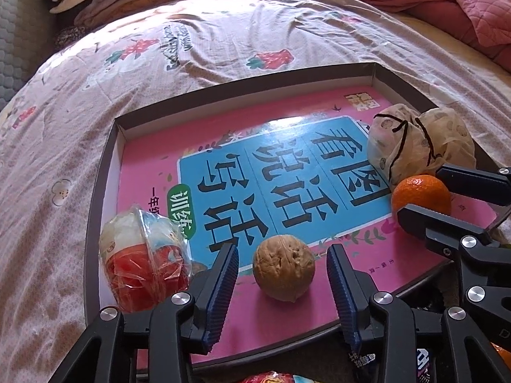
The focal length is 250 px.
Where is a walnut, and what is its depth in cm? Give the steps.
Location: (284, 267)
Edge pixels: (268, 296), (297, 238)
Size in the image = √((297 - 268)² + (296 - 238)²) = 65 px
Real size ≈ 3.2 cm
Depth = focal length · real size / size in the image = 250 · 3.2 / 65 = 12.3 cm
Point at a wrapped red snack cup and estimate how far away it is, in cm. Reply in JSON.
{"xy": [144, 266], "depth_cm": 9.5}
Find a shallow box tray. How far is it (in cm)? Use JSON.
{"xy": [101, 174], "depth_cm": 16.2}
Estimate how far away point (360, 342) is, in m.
0.06
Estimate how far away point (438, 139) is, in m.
0.16
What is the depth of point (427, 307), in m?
0.11
